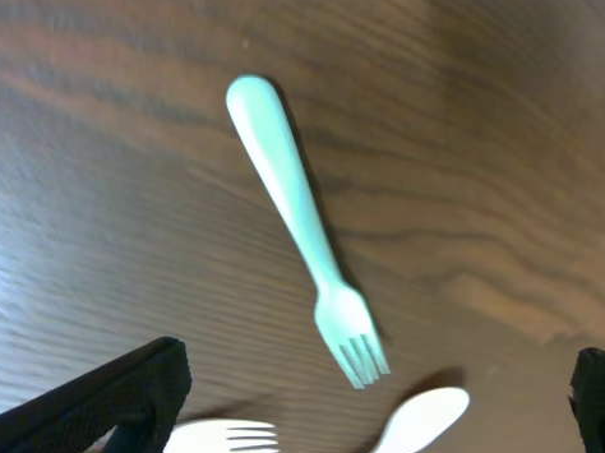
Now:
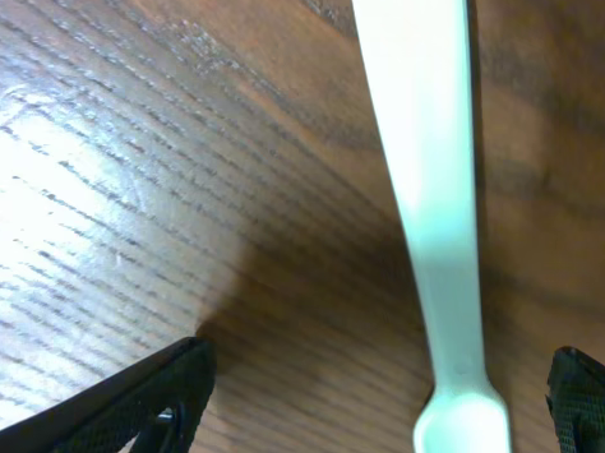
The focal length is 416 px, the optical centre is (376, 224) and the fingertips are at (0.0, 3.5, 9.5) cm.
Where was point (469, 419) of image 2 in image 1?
[343, 306]
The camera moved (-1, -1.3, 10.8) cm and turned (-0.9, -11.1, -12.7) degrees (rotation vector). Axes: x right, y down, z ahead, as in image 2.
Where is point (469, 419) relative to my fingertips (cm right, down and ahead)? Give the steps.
In image 1: (343, 306)
Lens distortion: small
With the camera's turn undone = (343, 306) rotated by (0.9, 11.1, 12.7) degrees = (407, 299)
Shift in y = 299 - 419 = -120 px
Pixels from centre = 299 - 224 = 75 px
Depth = (focal length × move down - pixels from centre × move ahead) / shift = (416 × (-1.3) - 75 × 10.8) / (-120) = (-540.8 - 810) / (-120) = -1350.8 / (-120) = 11.3 cm
Right of the camera = (x - centre x) × depth / focal length = (469 - 376) × 11.3 / 416 = 2.5 cm
Down from the camera = (y - centre y) × depth / focal length = (419 - 224) × 11.3 / 416 = 5.3 cm
Offset = (right, down, depth) - fingertips = (2.5, 5.3, 11.3) - (0.0, 3.5, 9.5) = (2.5, 1.8, 1.8) cm
Between the fingers? no
